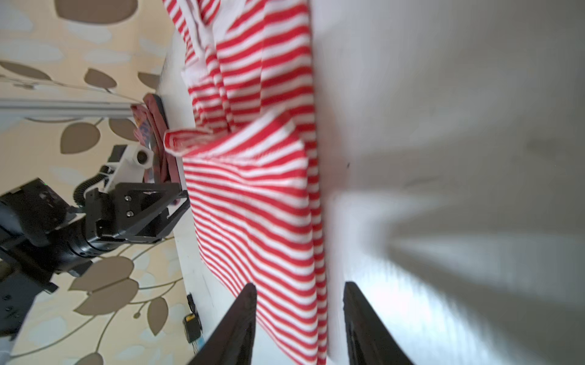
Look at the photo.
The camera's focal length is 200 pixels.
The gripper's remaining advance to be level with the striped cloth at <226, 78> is 11 centimeters.
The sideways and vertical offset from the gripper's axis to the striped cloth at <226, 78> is 5 centimeters left and 8 centimeters up.
